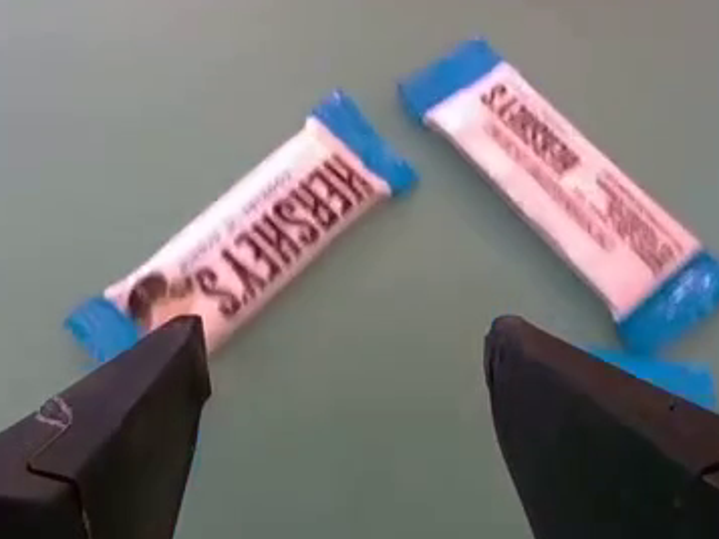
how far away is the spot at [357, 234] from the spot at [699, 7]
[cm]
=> Approximately 13.1 cm.
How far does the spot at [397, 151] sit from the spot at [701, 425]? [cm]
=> Approximately 12.6 cm.
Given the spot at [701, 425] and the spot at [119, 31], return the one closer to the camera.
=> The spot at [701, 425].
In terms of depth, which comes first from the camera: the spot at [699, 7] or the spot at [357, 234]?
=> The spot at [357, 234].
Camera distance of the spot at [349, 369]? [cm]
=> Approximately 16.9 cm.
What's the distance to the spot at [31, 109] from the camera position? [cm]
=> Approximately 18.7 cm.
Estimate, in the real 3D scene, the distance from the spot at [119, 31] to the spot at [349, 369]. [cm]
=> Approximately 12.7 cm.
